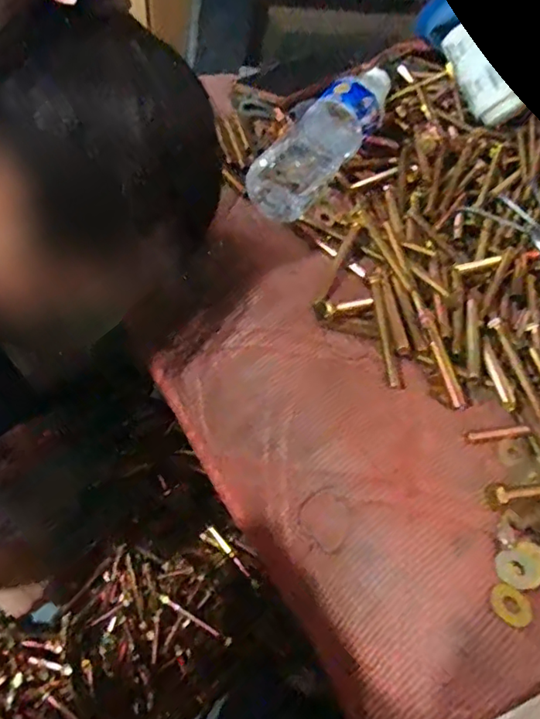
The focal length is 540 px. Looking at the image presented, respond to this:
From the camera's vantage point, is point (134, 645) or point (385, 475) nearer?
point (385, 475)

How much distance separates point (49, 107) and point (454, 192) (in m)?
0.409

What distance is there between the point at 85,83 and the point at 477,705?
1.325ft

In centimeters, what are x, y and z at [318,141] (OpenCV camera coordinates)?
(4.8, -21.6, 53.5)

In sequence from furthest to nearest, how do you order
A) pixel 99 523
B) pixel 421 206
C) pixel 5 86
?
1. pixel 99 523
2. pixel 421 206
3. pixel 5 86

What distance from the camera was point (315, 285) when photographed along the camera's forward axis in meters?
0.452

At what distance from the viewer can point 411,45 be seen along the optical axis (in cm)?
69.4

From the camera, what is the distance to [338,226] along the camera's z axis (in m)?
0.519

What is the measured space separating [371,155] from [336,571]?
425 mm

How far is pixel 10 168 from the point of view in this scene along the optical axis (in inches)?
12.23

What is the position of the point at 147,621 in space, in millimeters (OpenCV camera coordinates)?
(-156, 334, 688)

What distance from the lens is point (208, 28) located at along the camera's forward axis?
2.367 feet

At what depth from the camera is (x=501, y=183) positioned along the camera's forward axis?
1.849 feet

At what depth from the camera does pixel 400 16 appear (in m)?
0.786

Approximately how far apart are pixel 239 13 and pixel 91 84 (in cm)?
52.0

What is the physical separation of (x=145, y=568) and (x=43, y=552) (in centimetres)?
14.5

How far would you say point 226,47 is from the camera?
29.61 inches

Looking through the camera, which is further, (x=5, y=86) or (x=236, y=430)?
(x=236, y=430)

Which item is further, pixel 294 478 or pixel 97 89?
pixel 294 478

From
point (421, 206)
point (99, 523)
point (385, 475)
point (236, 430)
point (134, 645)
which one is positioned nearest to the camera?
point (385, 475)

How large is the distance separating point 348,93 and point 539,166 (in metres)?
0.215

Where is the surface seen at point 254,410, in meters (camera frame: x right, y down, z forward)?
(-0.011, 0.039, 0.406)

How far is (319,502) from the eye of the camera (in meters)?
0.363
